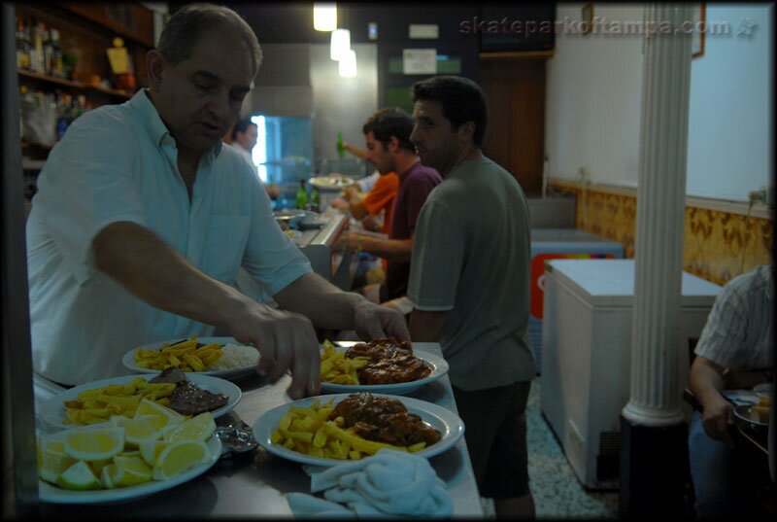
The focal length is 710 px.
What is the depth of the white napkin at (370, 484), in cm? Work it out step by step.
Edges: (286, 495), (450, 495)
Physical span ≈ 18.4 cm
Apparent span = 450 - 286 = 164 px
Distance from the camera = focal length · physical span / apparent span = 710 · 18.4 / 164 = 79.7 cm
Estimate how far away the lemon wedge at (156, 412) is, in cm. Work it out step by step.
Edges: (140, 402), (183, 420)
Physical span ≈ 6.6 cm
Apparent span = √((183 - 140)² + (420 - 402)²) = 47 px
Distance from the camera = focal length · physical span / apparent span = 710 · 6.6 / 47 = 99.7 cm
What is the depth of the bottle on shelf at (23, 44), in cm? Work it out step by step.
Edges: (22, 19), (23, 69)
Physical span ≈ 32.0 cm
Apparent span = √((23 - 22)² + (69 - 19)²) = 50 px
Distance from the camera = focal length · physical span / apparent span = 710 · 32.0 / 50 = 454.4 cm
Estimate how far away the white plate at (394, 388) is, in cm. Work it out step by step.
Edges: (322, 390), (447, 365)
Physical span ≈ 22.9 cm
Apparent span = √((447 - 322)² + (390 - 365)²) = 127 px
Distance from the camera = focal length · physical span / apparent span = 710 · 22.9 / 127 = 128.0 cm
